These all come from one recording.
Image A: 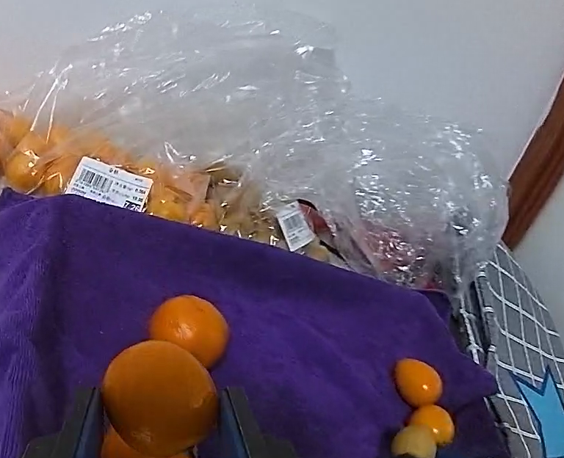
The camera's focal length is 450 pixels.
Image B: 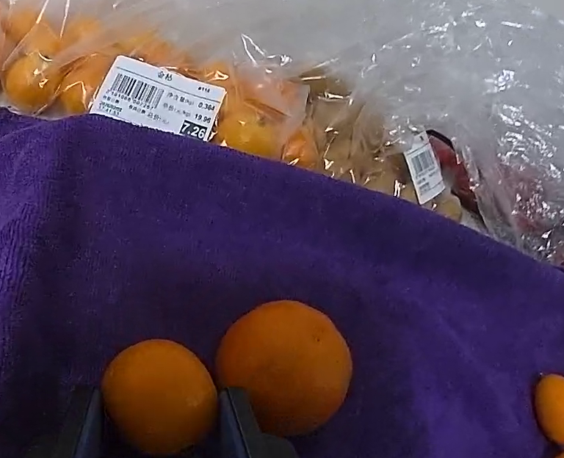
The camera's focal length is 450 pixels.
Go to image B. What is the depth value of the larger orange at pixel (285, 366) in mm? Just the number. 122
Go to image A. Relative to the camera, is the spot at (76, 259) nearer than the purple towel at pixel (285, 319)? Yes
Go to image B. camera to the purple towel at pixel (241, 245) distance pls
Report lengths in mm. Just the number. 182
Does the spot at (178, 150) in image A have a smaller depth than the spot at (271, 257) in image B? No
